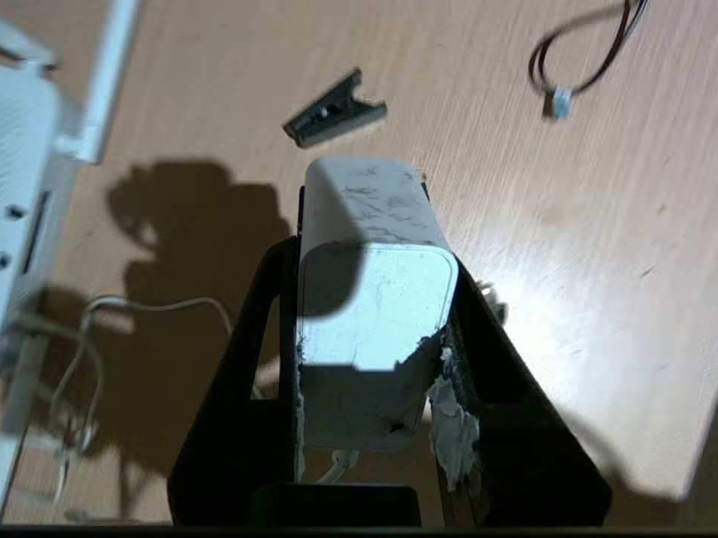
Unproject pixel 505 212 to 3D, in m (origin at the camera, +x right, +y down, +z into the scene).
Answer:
(0.096, -0.037, 0.331)

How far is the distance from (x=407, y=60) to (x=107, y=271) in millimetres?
255

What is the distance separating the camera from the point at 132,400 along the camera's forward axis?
323mm

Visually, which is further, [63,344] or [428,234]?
[63,344]

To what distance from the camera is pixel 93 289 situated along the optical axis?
328 millimetres

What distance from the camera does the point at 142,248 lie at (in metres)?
0.330

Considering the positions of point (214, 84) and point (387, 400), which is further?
point (214, 84)

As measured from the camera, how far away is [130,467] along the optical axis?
323 millimetres

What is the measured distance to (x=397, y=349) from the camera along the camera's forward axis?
9.6 cm

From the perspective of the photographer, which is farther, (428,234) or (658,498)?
(658,498)

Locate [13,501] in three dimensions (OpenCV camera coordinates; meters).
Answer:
(-0.246, 0.166, 0.320)

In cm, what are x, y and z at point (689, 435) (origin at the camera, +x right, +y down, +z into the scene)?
(20.7, 10.5, 32.0)

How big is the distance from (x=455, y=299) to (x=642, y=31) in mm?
327

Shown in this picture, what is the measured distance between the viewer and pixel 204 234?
0.330 metres

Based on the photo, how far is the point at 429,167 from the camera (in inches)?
13.08

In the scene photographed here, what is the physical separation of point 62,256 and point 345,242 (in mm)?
319

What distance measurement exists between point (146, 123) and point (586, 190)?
30.3 centimetres

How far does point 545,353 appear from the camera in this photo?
12.78 inches

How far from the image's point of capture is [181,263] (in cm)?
32.9

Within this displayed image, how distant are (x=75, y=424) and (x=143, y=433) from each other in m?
0.051
